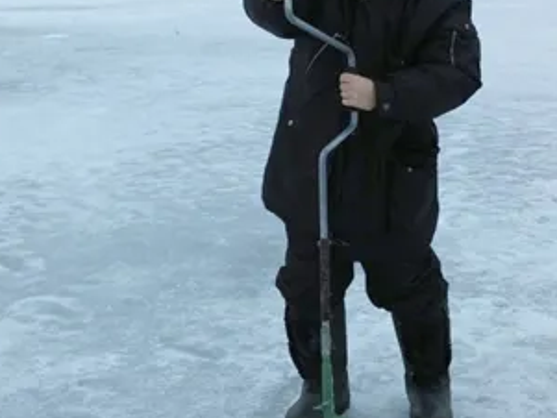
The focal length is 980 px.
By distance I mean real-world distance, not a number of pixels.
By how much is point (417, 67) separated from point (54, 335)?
1.94 m

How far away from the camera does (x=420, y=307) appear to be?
117 inches

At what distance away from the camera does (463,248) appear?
190 inches

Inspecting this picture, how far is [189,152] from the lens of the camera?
22.7 ft

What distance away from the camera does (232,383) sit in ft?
11.2

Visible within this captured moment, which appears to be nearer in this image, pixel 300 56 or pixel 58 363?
pixel 300 56

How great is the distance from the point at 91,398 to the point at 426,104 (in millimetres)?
1551

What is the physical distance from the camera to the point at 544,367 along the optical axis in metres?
3.53

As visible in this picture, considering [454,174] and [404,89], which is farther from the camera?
[454,174]

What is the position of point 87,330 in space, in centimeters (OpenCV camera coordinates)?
(-75, 47, 384)

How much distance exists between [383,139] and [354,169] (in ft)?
0.40

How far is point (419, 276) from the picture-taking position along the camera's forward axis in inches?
115

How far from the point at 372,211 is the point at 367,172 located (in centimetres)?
11

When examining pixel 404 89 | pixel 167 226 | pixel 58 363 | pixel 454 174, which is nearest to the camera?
pixel 404 89

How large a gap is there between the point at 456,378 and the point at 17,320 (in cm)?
173

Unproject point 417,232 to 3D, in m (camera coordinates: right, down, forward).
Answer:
(0.39, 0.06, 2.80)

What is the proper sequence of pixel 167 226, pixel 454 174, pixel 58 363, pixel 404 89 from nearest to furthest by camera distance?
pixel 404 89 → pixel 58 363 → pixel 167 226 → pixel 454 174

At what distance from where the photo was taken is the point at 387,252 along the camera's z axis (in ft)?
9.29

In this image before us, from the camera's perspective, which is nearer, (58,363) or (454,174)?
(58,363)

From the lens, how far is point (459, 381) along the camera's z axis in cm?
344

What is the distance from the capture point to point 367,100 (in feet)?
8.16

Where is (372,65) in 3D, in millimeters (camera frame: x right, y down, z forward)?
(260, -396, 2690)

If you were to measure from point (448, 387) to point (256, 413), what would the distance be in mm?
622
